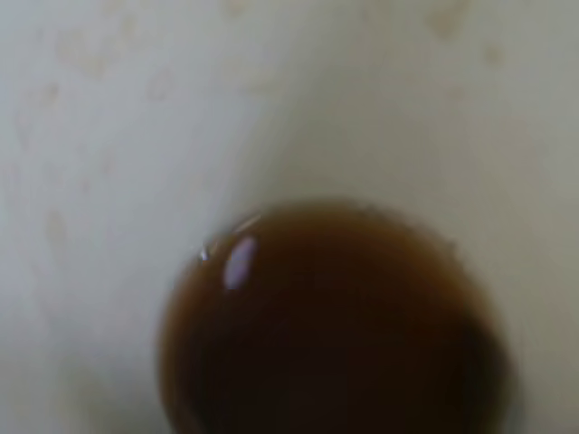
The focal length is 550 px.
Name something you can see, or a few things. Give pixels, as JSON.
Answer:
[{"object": "pale cup wall", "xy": [380, 108]}]

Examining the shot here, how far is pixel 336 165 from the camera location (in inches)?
6.50

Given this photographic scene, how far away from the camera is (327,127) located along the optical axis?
0.164 m

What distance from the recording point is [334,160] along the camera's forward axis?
0.165 meters

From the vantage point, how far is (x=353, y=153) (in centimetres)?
16.4
